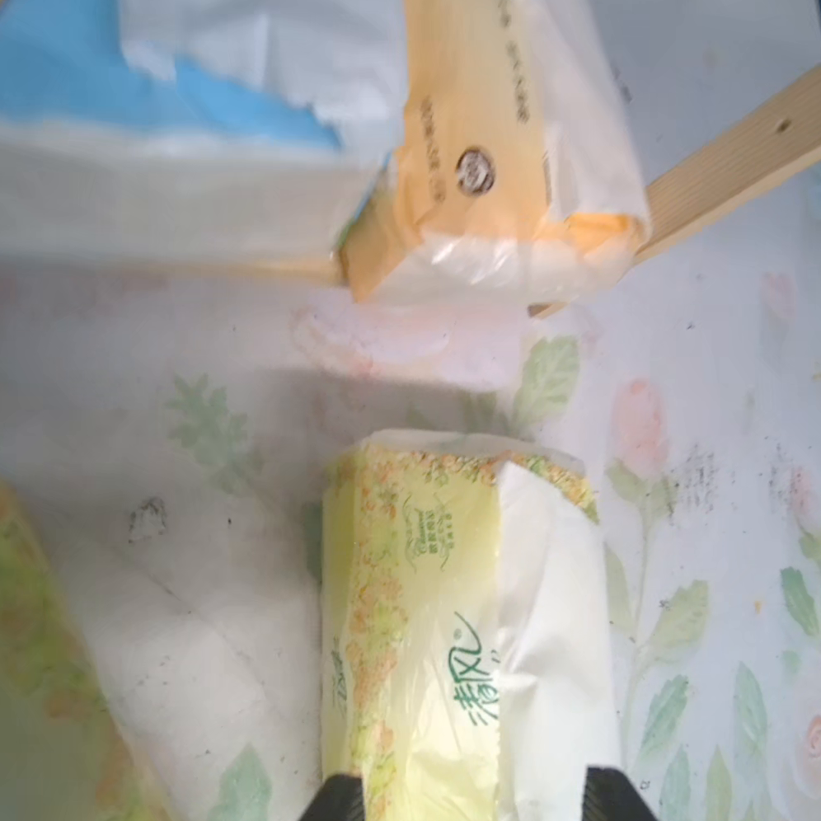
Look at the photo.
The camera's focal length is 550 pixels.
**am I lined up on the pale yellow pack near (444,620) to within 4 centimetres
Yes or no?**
yes

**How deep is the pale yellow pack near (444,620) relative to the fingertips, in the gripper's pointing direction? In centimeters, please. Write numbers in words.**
five centimetres

